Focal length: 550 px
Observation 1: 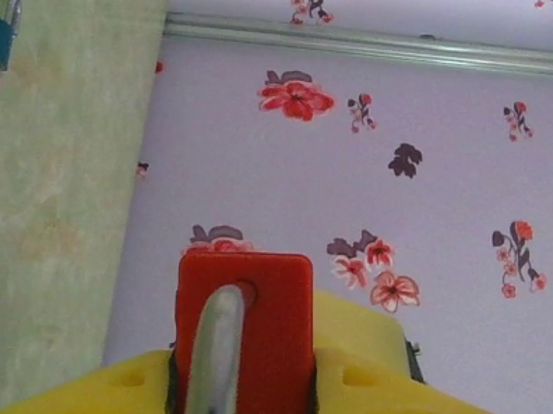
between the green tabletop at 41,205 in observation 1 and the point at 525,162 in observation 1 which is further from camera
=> The point at 525,162 in observation 1
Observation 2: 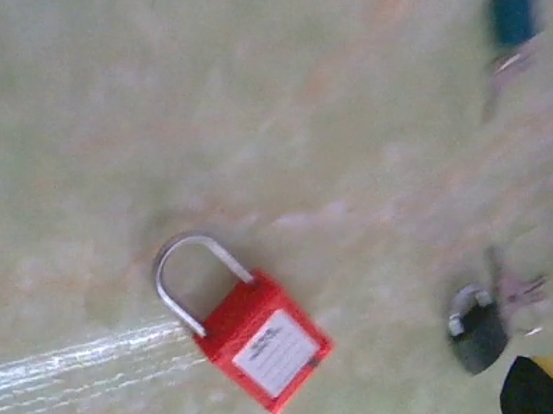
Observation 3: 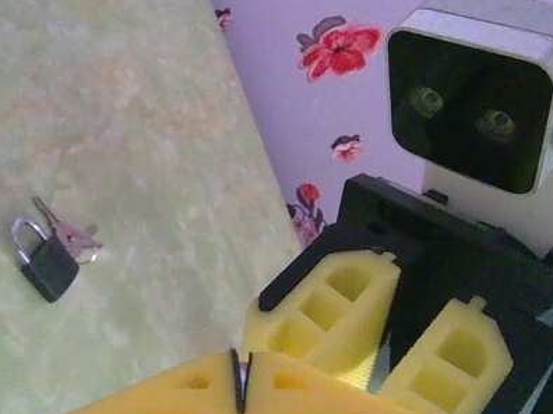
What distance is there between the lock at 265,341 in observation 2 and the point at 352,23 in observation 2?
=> ~0.135 m
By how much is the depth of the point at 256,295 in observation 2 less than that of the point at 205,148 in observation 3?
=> 0.372 m
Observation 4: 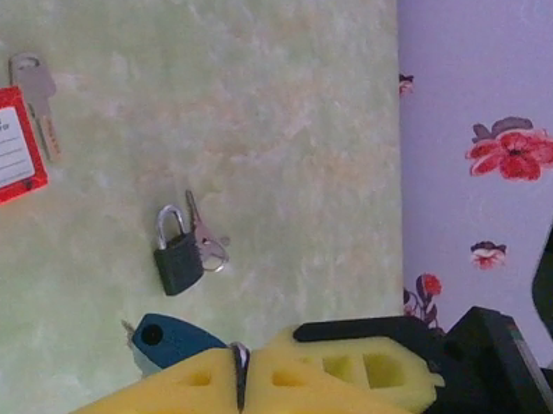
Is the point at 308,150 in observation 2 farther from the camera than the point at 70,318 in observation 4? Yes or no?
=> No
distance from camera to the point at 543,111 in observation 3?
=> ~0.121 m
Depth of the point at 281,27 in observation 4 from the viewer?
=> ~0.473 m
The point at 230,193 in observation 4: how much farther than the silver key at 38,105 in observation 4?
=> ~0.141 m
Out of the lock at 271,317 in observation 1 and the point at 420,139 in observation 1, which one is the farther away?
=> The point at 420,139 in observation 1
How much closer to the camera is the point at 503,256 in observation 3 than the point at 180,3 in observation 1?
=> 0.674 m
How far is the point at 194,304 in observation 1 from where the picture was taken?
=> ~0.084 m
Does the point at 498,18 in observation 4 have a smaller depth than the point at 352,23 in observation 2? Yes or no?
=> No
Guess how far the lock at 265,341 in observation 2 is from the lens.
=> ~0.218 m
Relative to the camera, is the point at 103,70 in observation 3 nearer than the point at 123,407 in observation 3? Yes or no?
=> No
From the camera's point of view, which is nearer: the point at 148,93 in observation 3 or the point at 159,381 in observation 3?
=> The point at 159,381 in observation 3
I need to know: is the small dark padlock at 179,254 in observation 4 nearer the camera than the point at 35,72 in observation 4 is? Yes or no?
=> No
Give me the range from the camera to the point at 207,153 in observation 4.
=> ~0.372 m
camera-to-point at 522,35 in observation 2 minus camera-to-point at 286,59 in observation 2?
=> ~0.049 m
